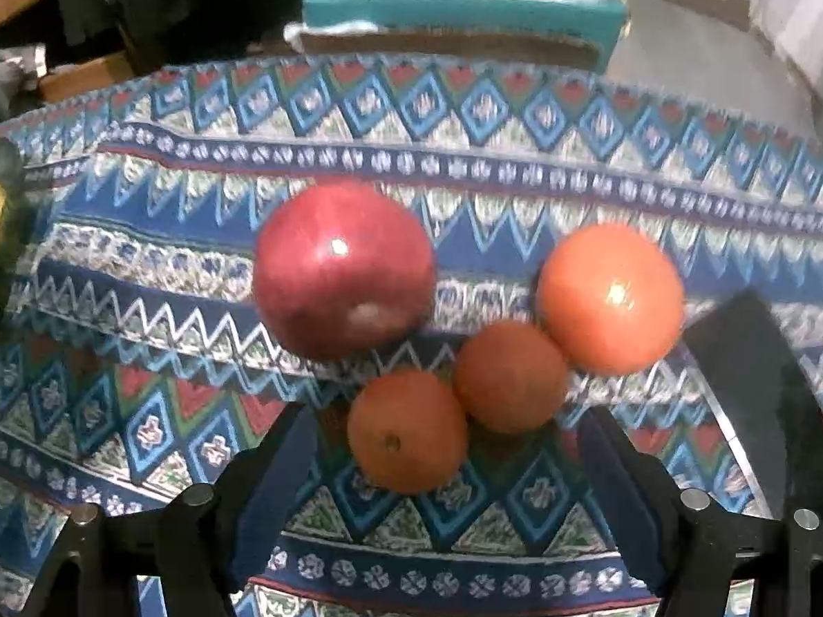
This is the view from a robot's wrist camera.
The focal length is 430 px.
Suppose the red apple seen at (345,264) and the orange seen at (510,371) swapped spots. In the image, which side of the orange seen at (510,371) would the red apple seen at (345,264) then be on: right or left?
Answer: Right.
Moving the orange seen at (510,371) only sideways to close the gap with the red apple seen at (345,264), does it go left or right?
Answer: Left.
